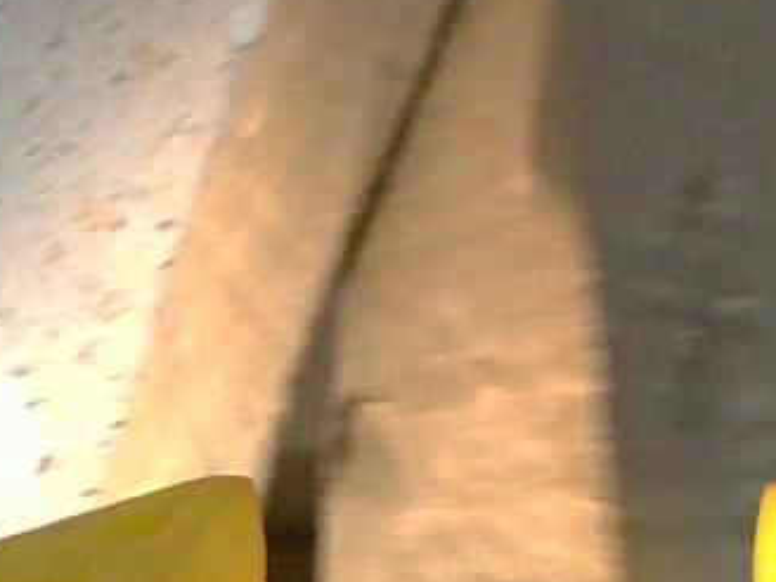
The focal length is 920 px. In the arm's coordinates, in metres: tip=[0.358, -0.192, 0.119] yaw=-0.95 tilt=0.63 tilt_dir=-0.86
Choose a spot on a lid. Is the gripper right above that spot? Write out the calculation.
Lid: pixel (519, 410)
Going straight down, the gripper lands at: (177, 185)
Gap right in the image ~ 0.018 m
Gap up in the image ~ -0.006 m
Image right, in the arm's axes = (cos(yaw), sin(yaw)) = (cos(-0.95), sin(-0.95)) = (0.582, -0.813)
Image up, in the arm's axes = (-sin(yaw), cos(yaw)) = (0.813, 0.582)
Move = gap right * image right + gap up * image up = 0.018 * (0.582, -0.813) + (-0.006) * (0.813, 0.582) = (0.006, -0.018) m
Target = tip + move = (0.358, -0.192) + (0.006, -0.018) = (0.364, -0.210) m
Distance to move = sqrt(0.006**2 + (-0.018)**2) = 0.019 m
Lined up (within 0.02 m)? 0.019 < 0.02, so yes
